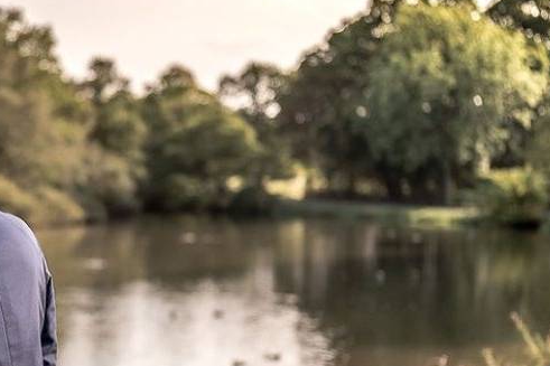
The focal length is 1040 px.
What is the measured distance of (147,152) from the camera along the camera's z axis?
51610 mm

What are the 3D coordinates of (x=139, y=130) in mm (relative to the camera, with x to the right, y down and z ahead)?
(-6297, -2446, 48476)

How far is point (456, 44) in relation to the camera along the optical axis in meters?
40.6

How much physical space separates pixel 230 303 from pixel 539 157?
16.7 meters

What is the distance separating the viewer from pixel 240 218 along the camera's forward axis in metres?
44.6

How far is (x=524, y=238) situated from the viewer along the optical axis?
31.4 metres

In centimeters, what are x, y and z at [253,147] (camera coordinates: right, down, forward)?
(-102, -172, 5002)

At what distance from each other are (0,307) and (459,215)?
124 feet

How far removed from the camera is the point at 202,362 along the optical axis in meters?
13.2

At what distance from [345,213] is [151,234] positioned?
498 inches

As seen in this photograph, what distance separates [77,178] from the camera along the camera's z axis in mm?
40815

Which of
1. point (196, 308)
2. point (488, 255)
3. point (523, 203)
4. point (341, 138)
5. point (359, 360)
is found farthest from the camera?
point (341, 138)

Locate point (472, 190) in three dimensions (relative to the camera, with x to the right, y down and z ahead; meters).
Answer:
(7.74, 0.31, 40.94)

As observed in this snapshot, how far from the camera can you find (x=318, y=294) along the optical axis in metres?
19.3

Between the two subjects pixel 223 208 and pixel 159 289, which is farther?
pixel 223 208

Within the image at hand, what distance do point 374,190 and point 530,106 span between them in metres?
15.1

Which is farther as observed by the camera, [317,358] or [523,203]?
[523,203]

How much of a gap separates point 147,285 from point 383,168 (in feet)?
96.3

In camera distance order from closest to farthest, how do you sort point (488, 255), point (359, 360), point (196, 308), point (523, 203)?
point (359, 360) < point (196, 308) < point (488, 255) < point (523, 203)

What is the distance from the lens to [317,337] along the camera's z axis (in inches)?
580

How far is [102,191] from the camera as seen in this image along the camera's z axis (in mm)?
43380

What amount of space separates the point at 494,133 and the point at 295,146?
14.1m

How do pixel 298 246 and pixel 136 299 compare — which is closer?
pixel 136 299
